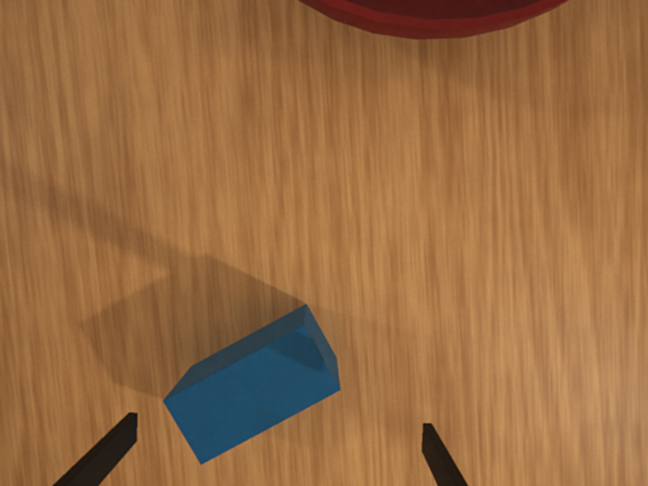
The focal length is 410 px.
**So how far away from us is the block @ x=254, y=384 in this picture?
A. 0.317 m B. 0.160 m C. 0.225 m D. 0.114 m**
B. 0.160 m

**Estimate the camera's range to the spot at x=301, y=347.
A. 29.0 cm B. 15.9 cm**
B. 15.9 cm

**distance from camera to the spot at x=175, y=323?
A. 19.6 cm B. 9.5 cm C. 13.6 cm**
A. 19.6 cm

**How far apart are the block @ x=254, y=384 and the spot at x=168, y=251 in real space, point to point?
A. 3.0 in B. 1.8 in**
A. 3.0 in

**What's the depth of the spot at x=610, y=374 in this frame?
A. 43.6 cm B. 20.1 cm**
B. 20.1 cm

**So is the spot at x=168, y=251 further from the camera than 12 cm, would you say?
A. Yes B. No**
A. Yes

